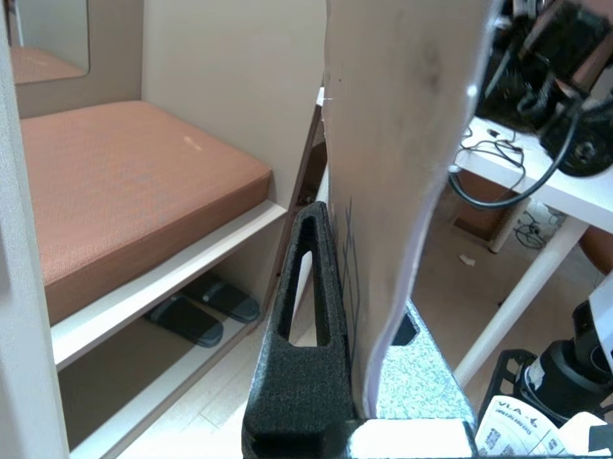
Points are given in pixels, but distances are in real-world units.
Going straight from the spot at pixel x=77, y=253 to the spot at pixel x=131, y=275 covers 11 cm.
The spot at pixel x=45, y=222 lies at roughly 66 cm from the camera.
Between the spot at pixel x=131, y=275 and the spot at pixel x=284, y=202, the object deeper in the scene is the spot at pixel x=284, y=202.
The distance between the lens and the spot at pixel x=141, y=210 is 75 cm.
